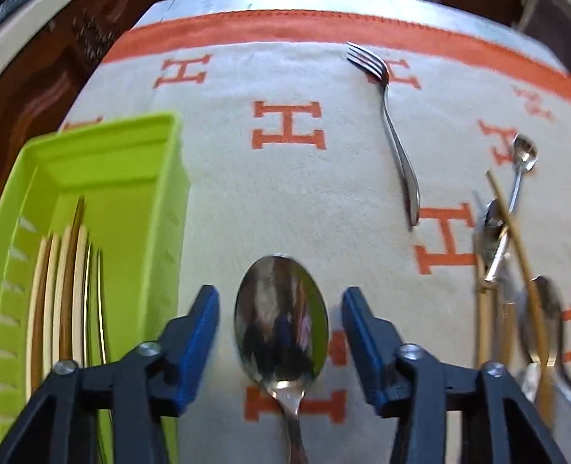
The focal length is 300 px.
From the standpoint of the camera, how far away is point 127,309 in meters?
0.14

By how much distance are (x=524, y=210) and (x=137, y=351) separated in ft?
0.76

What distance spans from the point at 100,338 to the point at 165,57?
0.24 meters

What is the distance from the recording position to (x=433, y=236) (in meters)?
0.15

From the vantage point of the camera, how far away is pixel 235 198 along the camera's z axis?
163 millimetres

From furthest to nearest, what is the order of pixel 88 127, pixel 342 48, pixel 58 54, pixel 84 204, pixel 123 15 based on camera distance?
1. pixel 123 15
2. pixel 58 54
3. pixel 342 48
4. pixel 84 204
5. pixel 88 127

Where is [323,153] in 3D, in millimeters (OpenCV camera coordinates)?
(23, -48, 174)

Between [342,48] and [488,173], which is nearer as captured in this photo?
[488,173]

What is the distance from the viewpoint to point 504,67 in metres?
0.23

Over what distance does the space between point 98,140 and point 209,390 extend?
144mm

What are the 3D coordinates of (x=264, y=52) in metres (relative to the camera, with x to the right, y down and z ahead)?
(-0.018, -0.153, 0.221)

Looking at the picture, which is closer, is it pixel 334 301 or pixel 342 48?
pixel 334 301

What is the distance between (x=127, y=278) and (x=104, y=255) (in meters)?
0.02

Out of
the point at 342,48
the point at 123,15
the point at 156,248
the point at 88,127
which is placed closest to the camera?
the point at 156,248

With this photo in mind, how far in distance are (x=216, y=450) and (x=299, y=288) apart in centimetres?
9.0

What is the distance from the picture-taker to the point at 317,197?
0.532ft

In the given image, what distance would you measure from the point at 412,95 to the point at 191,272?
200mm

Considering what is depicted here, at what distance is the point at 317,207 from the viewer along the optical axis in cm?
16.0

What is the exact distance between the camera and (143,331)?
0.09 m

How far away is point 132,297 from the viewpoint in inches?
5.43

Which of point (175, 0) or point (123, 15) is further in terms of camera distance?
point (123, 15)

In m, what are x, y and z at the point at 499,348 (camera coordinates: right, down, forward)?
(0.117, 0.065, 0.121)

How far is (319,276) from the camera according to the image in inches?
5.68
